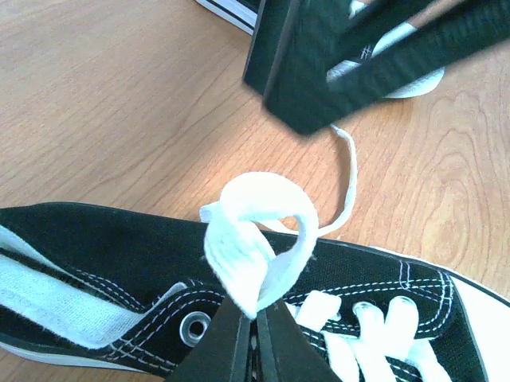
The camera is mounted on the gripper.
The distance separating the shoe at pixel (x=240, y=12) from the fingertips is 11 in.
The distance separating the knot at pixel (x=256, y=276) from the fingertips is 1 in.
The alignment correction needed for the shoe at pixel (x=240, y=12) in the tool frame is 1 in left and 4 in up.
